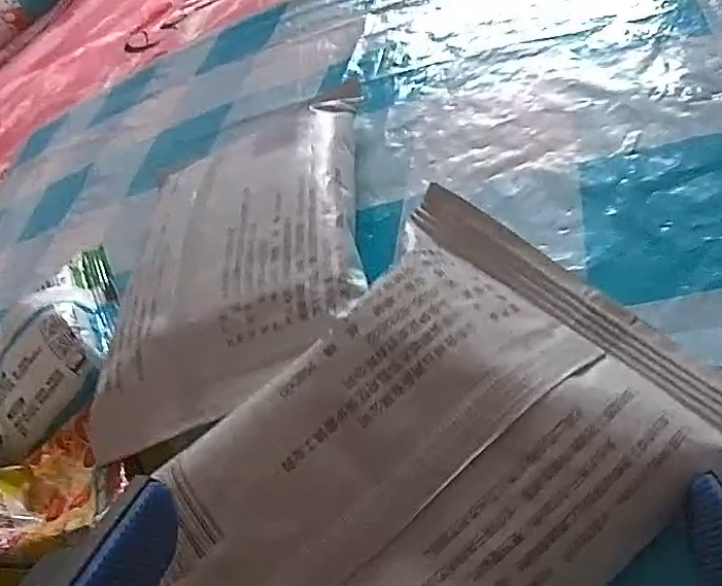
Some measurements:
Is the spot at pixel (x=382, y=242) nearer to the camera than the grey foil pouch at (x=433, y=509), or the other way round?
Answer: The grey foil pouch at (x=433, y=509)
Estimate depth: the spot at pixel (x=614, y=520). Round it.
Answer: 0.10 m
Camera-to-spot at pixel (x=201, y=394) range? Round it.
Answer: 0.17 m
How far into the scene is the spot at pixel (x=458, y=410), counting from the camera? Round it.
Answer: 0.12 m
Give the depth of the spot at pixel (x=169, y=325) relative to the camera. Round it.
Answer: 0.18 m
